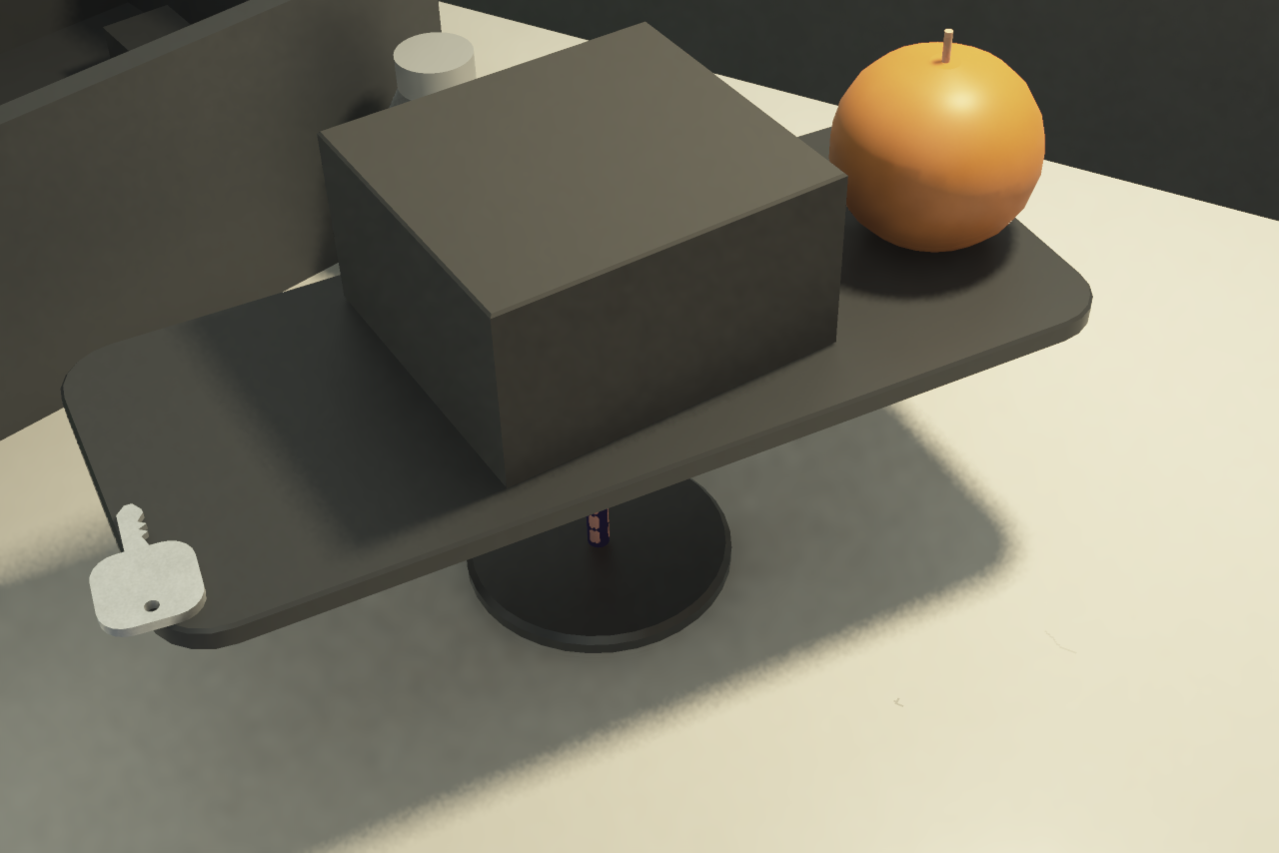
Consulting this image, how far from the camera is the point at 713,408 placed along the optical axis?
19.73 inches

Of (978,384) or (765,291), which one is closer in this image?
(765,291)

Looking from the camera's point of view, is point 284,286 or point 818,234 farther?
point 284,286

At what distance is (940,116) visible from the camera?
1.679 feet

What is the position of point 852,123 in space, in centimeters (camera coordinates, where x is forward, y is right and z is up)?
(52.7, 6.4, 9.1)

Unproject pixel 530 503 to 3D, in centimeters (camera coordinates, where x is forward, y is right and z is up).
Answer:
(47.4, -3.0, -2.1)

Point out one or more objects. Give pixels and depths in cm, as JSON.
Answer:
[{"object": "box", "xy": [584, 245], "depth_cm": 45.8}]

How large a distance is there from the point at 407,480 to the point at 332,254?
256 millimetres

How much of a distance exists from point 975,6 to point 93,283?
67.6 centimetres

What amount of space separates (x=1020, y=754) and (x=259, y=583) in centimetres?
23.4

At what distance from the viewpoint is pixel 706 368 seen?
1.623 ft

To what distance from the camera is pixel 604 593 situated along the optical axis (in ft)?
1.869

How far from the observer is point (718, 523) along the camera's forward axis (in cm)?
59.2

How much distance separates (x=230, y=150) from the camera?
25.66 inches

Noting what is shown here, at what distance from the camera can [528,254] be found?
456mm

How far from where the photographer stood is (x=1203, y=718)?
53.7 centimetres

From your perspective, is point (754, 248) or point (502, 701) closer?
point (754, 248)

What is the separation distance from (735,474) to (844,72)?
2.122 feet
